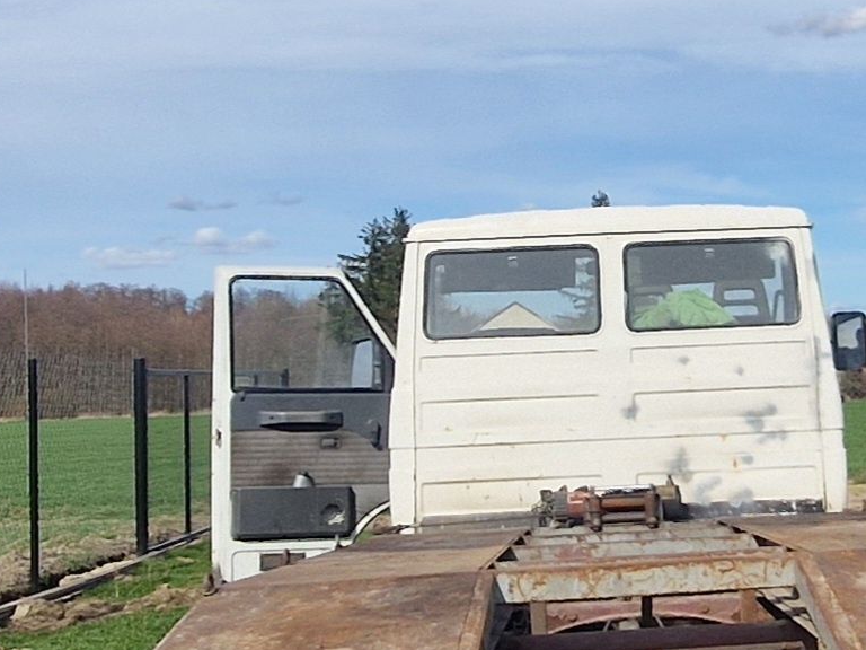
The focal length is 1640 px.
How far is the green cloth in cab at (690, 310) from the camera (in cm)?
690.6
